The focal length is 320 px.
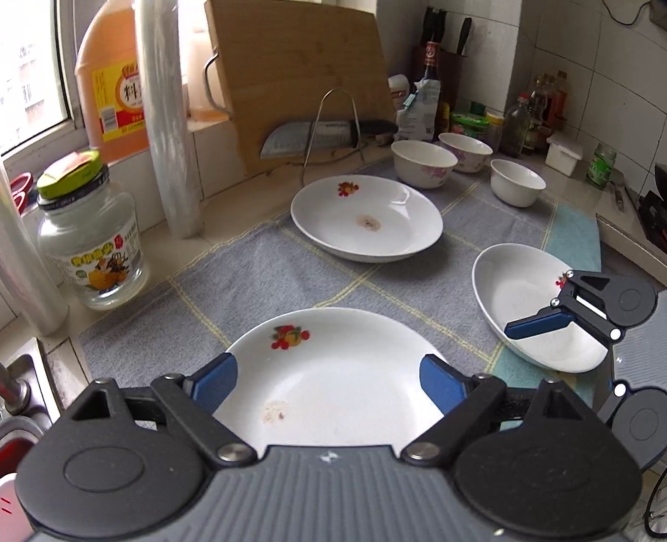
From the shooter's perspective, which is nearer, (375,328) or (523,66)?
(375,328)

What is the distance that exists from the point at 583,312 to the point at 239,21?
46.8 cm

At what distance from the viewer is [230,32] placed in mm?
301

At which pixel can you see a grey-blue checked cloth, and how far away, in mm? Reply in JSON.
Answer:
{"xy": [264, 277], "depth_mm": 319}

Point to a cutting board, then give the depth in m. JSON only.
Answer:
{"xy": [298, 74], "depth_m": 0.394}

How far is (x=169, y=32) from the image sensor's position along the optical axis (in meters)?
0.22

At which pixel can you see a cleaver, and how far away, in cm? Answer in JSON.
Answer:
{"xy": [302, 137], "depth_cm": 42.2}

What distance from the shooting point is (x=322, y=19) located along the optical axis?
39.4cm

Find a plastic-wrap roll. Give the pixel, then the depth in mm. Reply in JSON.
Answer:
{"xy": [165, 113], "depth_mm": 275}

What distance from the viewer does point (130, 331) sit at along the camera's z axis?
0.26 metres

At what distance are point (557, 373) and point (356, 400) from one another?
0.20 m

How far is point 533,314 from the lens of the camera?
30.1cm

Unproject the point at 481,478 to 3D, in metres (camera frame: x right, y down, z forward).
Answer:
(0.028, 0.039, 0.046)

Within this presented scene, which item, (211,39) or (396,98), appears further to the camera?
(396,98)

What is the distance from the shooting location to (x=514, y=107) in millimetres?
634

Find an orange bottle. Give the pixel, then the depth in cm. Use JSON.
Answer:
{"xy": [111, 78], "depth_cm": 25.3}

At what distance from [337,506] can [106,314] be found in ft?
1.08

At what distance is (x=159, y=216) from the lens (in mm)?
393

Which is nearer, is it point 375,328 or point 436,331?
point 375,328

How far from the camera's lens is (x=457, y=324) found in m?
0.29

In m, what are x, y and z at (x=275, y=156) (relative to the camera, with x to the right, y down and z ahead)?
(-0.076, -0.151, 0.402)

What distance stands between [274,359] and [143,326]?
0.14 meters

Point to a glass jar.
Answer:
[91,246]
